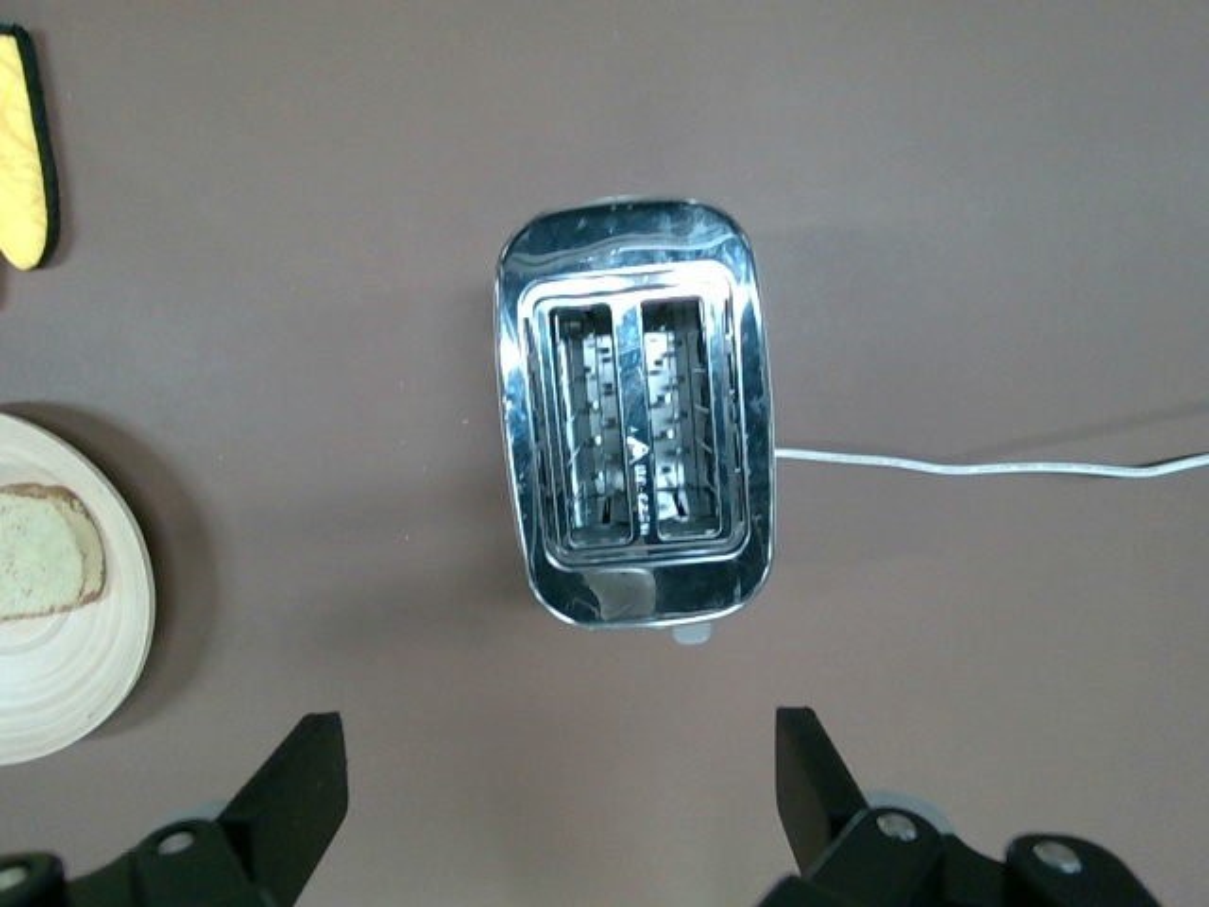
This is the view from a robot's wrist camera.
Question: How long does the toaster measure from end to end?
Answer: 244 mm

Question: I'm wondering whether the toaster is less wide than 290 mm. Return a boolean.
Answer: True

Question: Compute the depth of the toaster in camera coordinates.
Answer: 424 mm

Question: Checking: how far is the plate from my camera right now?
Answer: 619 mm

